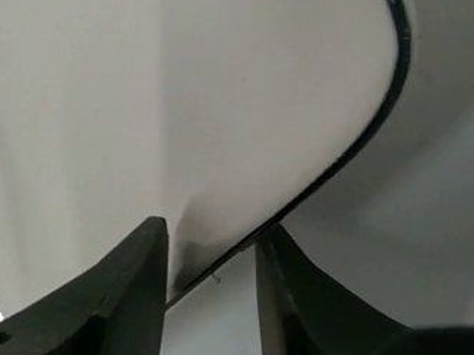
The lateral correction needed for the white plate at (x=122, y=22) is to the left.
